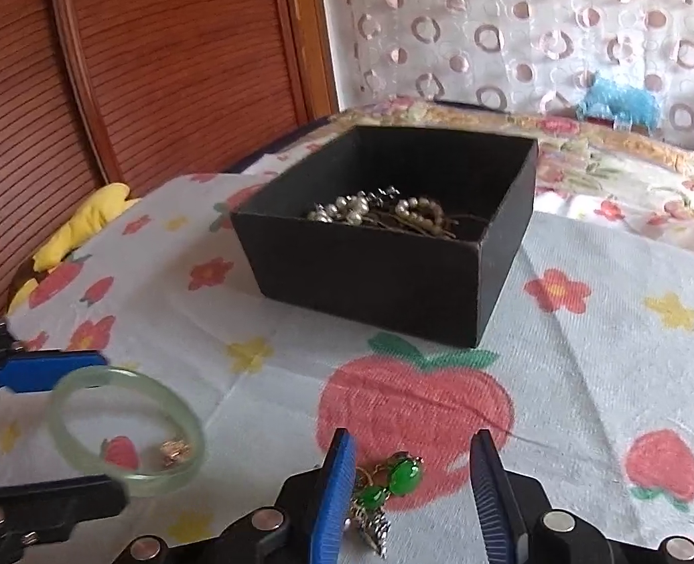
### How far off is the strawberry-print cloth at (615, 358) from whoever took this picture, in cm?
15.4 cm.

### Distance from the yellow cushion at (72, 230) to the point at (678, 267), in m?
0.770 m.

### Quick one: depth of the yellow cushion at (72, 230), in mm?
578 mm.

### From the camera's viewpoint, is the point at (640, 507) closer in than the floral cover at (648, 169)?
Yes.

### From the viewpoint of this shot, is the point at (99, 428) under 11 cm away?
No.

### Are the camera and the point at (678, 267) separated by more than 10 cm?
Yes.

